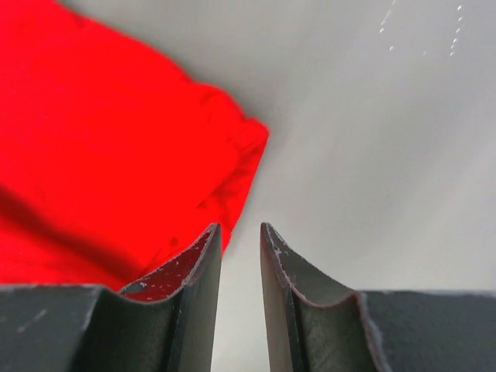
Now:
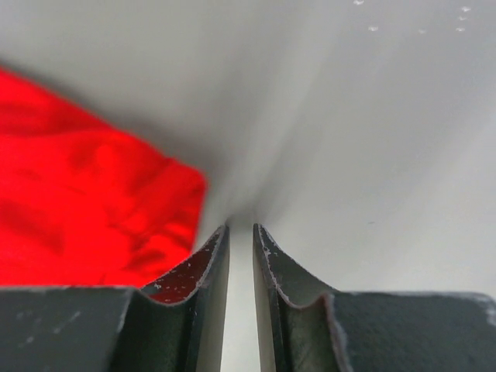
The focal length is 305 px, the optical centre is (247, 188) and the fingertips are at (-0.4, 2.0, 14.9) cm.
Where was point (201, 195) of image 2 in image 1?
[260, 153]
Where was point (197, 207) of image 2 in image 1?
[255, 165]
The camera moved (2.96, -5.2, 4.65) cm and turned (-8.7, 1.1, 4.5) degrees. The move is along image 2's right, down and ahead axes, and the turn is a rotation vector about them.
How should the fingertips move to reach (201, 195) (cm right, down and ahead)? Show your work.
Match in image 1: (260, 153)
Lens distortion: small
Without the rotation = (260, 153) rotated by (8.7, -1.1, -4.5) degrees = (250, 104)
Disparity in y = 104 - 195 = -91 px
Pixels from centre = 104 - 188 = -84 px
Depth = (focal length · move down - pixels from centre · move ahead) / disparity = (305 · (-5.2) - (-84) · 4.65) / (-91) = (-1586 - (-390.6)) / (-91) = -1195.4 / (-91) = 13.1 cm
Right of the camera = (x - centre x) · depth / focal length = (201 - 247) · 13.1 / 305 = -2.0 cm
Down from the camera = (y - centre y) · depth / focal length = (195 - 188) · 13.1 / 305 = 0.3 cm
Offset = (right, down, depth) - fingertips = (-2.0, 0.3, 13.1) - (-0.4, 2.0, 14.9) = (-1.6, -1.7, -1.8) cm
Would the fingertips close on that exact spot? no
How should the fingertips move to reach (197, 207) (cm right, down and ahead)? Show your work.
Match in image 1: (255, 165)
Lens distortion: small
Without the rotation = (255, 165) rotated by (8.7, -1.1, -4.5) degrees = (246, 117)
Disparity in y = 117 - 207 = -90 px
Pixels from centre = 117 - 188 = -71 px
Depth = (focal length · move down - pixels from centre · move ahead) / disparity = (305 · (-5.2) - (-71) · 4.65) / (-90) = (-1586 - (-330.15)) / (-90) = -1255.85 / (-90) = 14.0 cm
Right of the camera = (x - centre x) · depth / focal length = (197 - 247) · 14.0 / 305 = -2.3 cm
Down from the camera = (y - centre y) · depth / focal length = (207 - 188) · 14.0 / 305 = 0.9 cm
Offset = (right, down, depth) - fingertips = (-2.3, 0.9, 14.0) - (-0.4, 2.0, 14.9) = (-1.9, -1.1, -0.9) cm
Would the fingertips close on that exact spot? maybe
